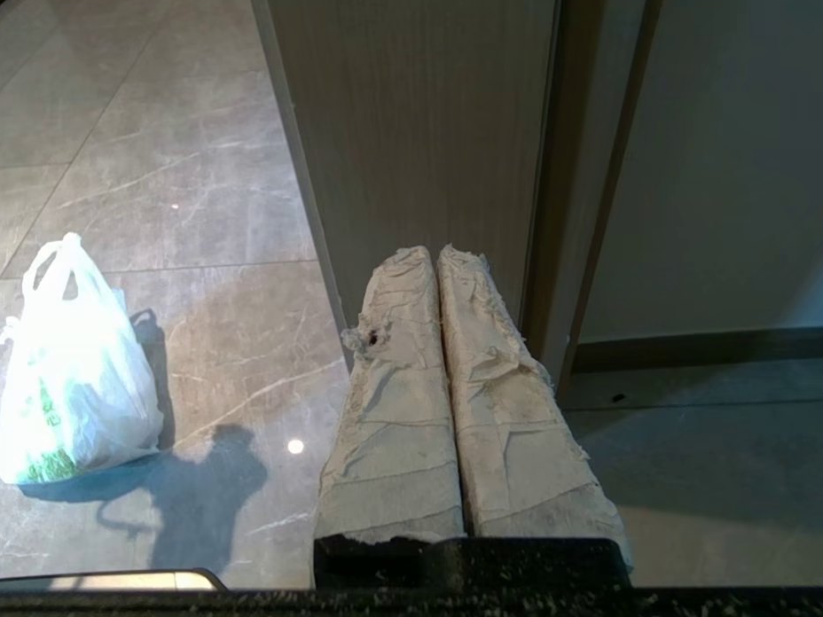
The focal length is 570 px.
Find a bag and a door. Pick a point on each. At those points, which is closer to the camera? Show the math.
Bag: at (71, 378), depth ≈ 77.6 cm
Door: at (419, 111), depth ≈ 41.2 cm
Depths: 41.2 < 77.6
Closer to the camera: door
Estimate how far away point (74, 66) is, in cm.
182.8
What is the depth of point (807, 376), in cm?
90.5
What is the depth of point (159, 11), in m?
2.05
